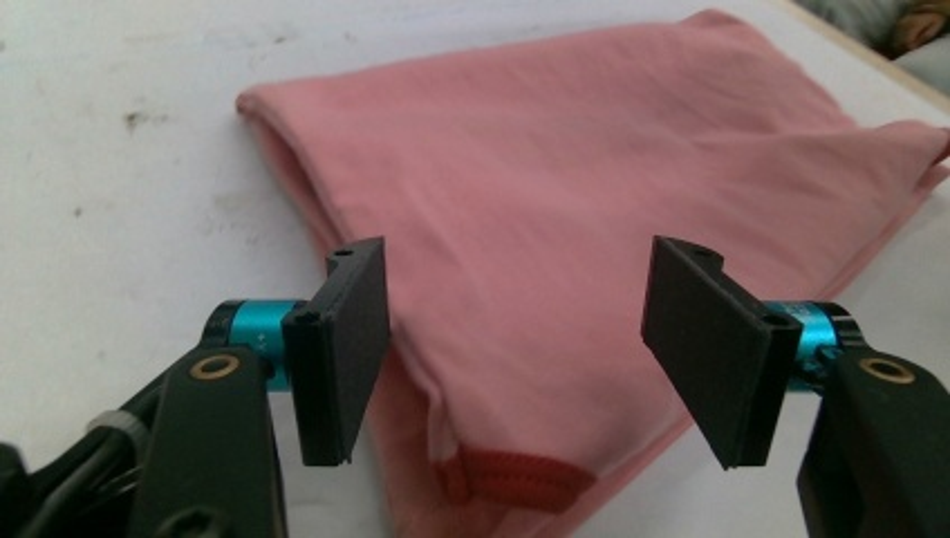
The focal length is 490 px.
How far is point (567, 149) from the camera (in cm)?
20.8
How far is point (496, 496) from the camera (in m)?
0.10
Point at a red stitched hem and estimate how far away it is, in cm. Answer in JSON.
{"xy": [516, 476], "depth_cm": 9.9}
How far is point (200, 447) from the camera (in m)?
0.06
